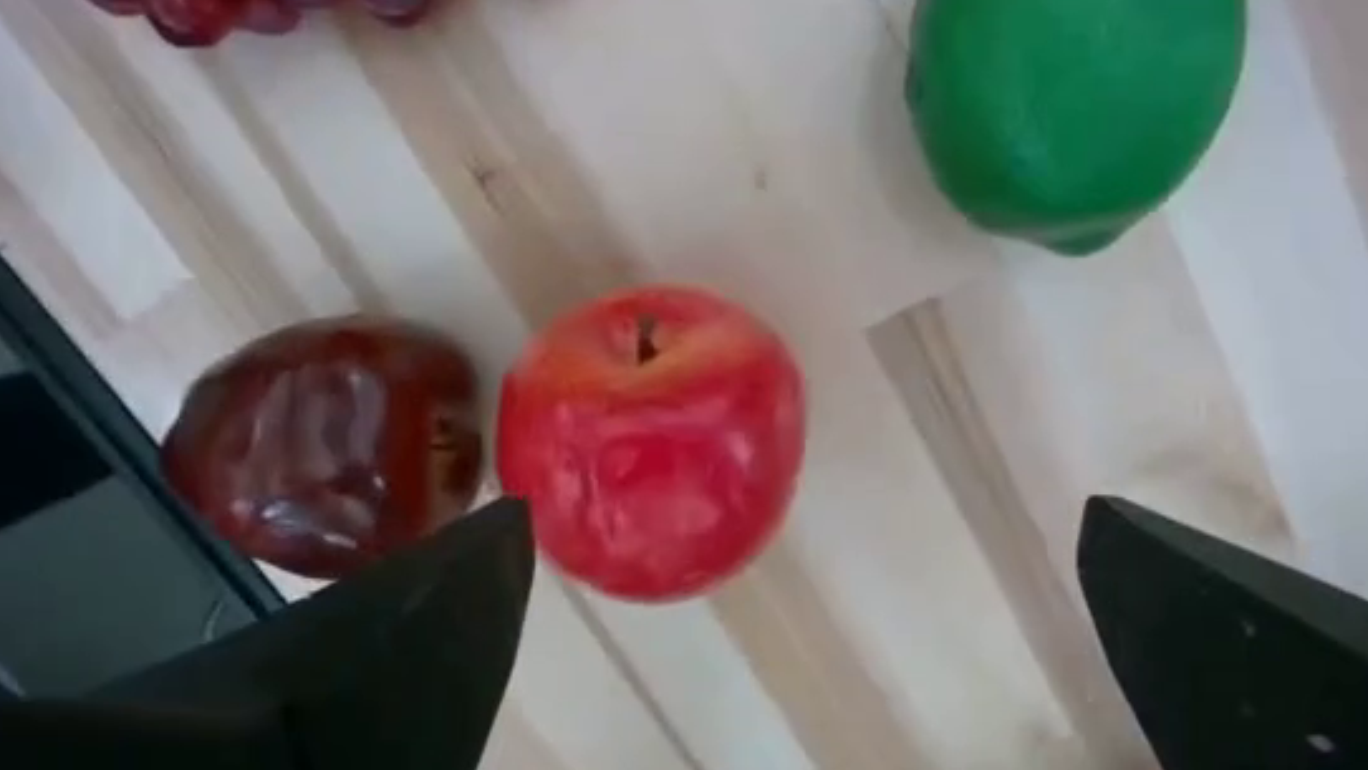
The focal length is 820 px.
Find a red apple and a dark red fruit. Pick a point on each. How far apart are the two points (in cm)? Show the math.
Red apple: at (654, 417), depth ~ 18.4 cm
Dark red fruit: at (195, 11), depth ~ 19.9 cm
Gap in the image plane ~ 15.2 cm
Depth gap = 19.9 - 18.4 = 1.5 cm
Straight-line distance = sqrt(gap in the image plane**2 + depth gap**2) = sqrt(15.2**2 + 1.5**2) = 15.3 cm
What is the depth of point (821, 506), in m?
0.276
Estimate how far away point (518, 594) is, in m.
0.099
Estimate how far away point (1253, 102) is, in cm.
21.8
